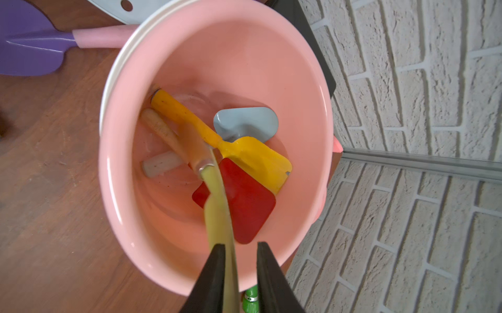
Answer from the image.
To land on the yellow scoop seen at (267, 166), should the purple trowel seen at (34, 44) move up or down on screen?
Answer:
Down.
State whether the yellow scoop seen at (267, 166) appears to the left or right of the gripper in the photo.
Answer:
Right.
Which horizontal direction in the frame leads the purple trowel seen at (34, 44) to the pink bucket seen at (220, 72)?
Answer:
Right.
